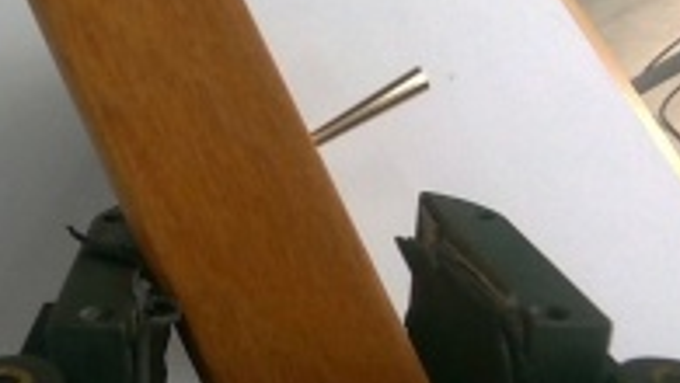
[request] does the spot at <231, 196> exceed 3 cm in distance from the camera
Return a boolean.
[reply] True
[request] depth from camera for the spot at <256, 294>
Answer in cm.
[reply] 8.2 cm
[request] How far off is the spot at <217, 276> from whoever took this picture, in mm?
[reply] 82 mm
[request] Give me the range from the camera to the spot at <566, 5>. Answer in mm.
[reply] 480 mm
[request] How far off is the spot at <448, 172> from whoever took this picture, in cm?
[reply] 31.6 cm
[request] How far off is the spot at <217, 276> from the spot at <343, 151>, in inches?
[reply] 8.0 in
